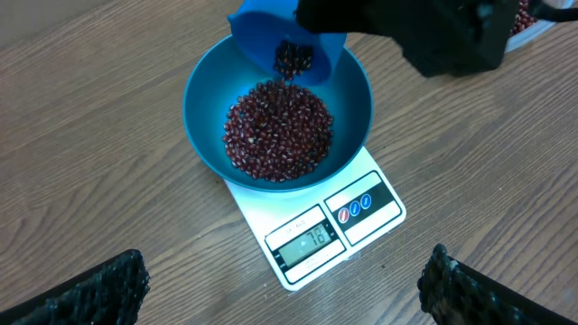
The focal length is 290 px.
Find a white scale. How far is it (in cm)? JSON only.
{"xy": [313, 224], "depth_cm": 30.5}
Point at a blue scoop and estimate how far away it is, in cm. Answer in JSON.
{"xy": [264, 23], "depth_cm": 20.9}
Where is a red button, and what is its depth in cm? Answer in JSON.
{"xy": [344, 212], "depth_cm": 31.0}
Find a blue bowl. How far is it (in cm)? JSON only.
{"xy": [226, 75], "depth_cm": 30.3}
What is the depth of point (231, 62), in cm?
29.9
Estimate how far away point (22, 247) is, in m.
0.318
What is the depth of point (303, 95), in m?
0.325
